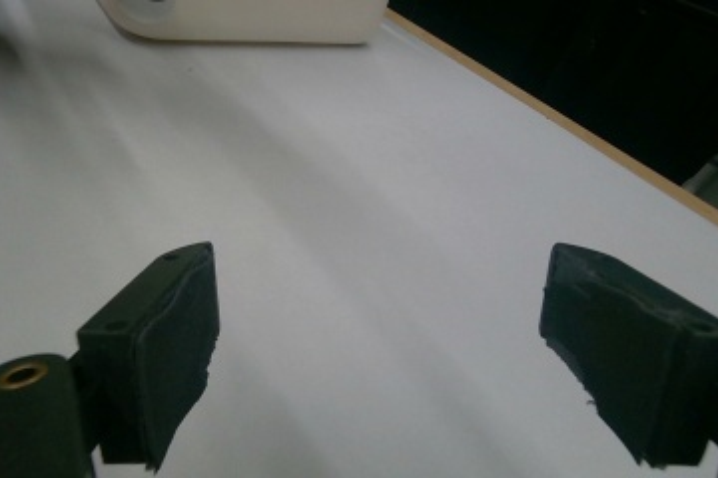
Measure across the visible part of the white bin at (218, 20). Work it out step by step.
Physical span ≈ 22.6 cm
Edge pixels: (112, 21), (379, 21)
Span in pixels = 379 - 112 = 267 px
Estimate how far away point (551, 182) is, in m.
0.316
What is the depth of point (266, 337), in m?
0.161
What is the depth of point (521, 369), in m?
0.182
